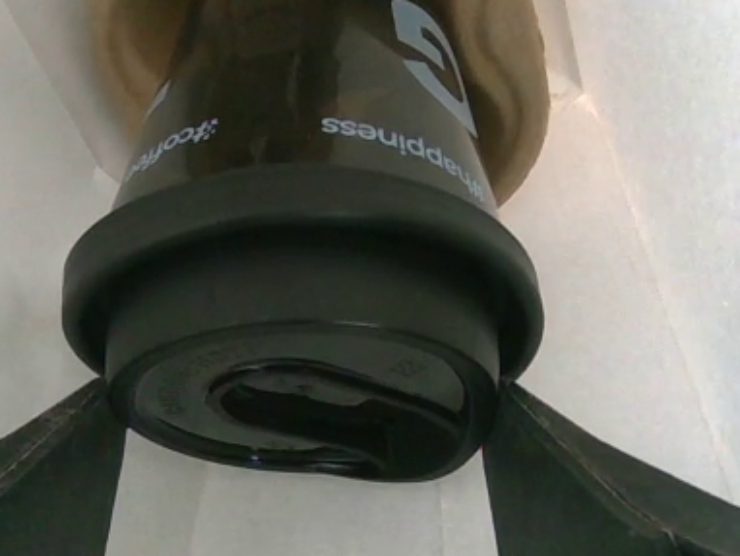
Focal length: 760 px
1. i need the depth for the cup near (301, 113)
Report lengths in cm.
~13.1 cm
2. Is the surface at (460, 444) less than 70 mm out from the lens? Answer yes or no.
No
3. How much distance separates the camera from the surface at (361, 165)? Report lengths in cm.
~12.2 cm
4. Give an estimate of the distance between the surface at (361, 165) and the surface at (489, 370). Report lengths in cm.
~3.8 cm
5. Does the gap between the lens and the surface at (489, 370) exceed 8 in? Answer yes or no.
No
